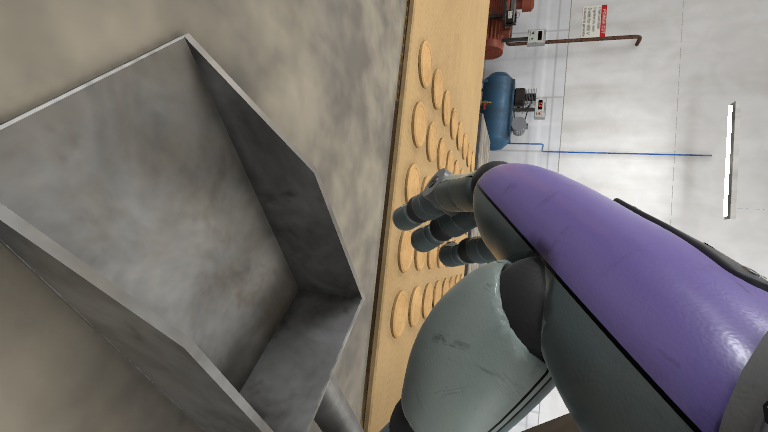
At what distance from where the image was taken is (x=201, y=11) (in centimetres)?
15.8

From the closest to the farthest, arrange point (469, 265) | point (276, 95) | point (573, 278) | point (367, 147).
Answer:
point (573, 278) → point (276, 95) → point (367, 147) → point (469, 265)

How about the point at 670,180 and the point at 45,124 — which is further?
the point at 670,180

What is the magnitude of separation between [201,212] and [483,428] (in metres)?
0.133

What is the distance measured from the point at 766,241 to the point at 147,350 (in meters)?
6.573

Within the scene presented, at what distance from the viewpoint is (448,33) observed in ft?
1.967

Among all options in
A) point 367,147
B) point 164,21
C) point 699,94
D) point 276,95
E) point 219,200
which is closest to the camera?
point 164,21

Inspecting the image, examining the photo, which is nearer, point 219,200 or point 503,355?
point 503,355

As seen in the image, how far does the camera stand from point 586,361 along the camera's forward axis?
0.061 m

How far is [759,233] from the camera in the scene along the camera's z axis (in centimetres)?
477.0

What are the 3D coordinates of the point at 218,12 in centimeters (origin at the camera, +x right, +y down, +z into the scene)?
(-7.0, -8.6, 16.6)

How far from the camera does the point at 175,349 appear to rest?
0.115 metres

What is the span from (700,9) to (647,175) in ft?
7.548

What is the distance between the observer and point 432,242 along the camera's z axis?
206 mm

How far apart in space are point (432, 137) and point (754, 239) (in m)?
6.145

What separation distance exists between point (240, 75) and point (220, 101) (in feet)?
0.086

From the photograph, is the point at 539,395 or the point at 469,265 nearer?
the point at 539,395

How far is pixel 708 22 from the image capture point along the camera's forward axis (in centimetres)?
516.5

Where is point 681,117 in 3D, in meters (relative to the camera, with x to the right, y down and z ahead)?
(3.887, -1.287, 5.154)

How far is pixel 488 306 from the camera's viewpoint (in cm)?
8.0

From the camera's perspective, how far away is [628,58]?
5.427 meters

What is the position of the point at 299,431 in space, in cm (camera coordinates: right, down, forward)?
(-3.7, 9.6, 17.5)

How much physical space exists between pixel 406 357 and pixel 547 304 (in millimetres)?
473
